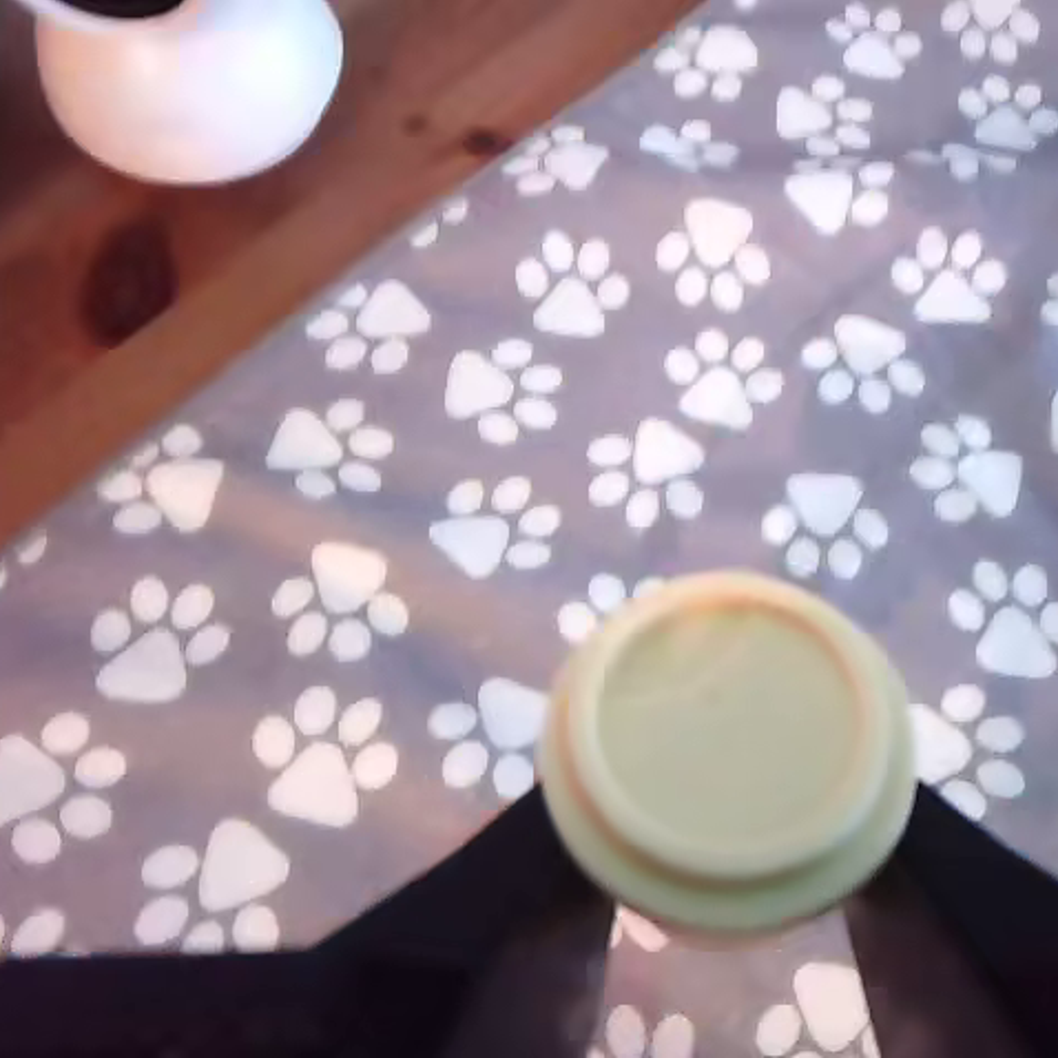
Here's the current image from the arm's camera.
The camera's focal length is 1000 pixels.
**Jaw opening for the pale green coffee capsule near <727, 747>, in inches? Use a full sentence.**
A grasp on the pale green coffee capsule near <727, 747> requires a jaw opening of about 1.2in.

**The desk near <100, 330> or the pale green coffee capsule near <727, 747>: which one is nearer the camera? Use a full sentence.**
The nearer to the camera, of the desk near <100, 330> and the pale green coffee capsule near <727, 747>, is the pale green coffee capsule.

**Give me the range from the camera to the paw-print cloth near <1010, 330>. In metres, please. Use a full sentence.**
The camera sees the paw-print cloth near <1010, 330> at a depth of 0.298m.

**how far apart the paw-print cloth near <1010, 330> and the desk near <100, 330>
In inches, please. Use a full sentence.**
The distance separating the paw-print cloth near <1010, 330> and the desk near <100, 330> is roughly 10.1in.

